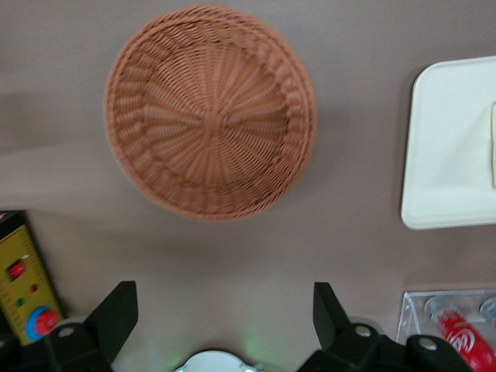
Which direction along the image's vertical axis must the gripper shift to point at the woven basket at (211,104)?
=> up
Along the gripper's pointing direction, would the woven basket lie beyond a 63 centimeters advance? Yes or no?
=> no
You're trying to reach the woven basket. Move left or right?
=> left
